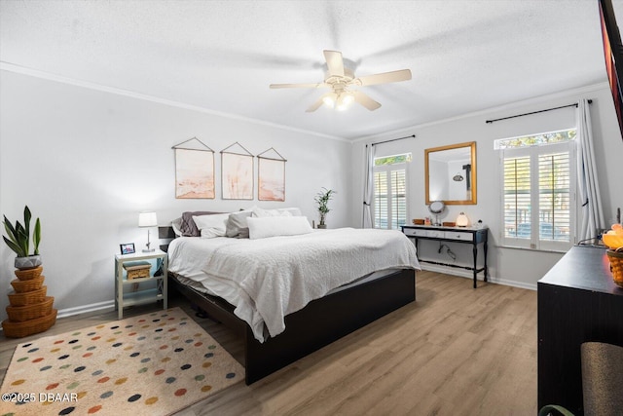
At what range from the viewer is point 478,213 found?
4.52 metres

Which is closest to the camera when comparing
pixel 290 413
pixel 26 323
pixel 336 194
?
pixel 290 413

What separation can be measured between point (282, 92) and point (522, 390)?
363 centimetres

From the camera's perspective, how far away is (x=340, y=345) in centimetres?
248

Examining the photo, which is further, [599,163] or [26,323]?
[599,163]

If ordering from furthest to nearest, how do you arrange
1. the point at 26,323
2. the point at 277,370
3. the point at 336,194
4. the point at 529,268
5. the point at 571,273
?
the point at 336,194 > the point at 529,268 > the point at 26,323 > the point at 277,370 > the point at 571,273

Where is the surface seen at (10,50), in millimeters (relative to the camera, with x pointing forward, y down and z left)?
(2631, -1464, 2797)

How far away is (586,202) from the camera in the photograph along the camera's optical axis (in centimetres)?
347

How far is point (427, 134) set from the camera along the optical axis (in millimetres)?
5082

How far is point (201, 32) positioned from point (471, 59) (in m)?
2.56

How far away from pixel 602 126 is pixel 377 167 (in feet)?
10.8

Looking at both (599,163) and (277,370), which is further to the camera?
(599,163)

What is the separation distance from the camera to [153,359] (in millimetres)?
2264

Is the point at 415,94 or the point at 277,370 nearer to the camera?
the point at 277,370

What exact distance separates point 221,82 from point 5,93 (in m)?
2.13

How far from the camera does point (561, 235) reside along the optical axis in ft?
12.3

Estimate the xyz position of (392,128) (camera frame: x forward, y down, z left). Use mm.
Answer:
(5402, -1522, -1549)

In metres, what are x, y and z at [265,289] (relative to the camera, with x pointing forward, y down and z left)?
(1.97, 0.57, 0.32)

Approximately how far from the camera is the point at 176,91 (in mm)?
3566

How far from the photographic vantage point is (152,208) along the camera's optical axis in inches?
148

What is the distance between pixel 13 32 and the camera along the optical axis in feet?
7.79

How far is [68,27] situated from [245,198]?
2808 mm

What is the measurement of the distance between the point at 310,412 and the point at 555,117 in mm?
4601
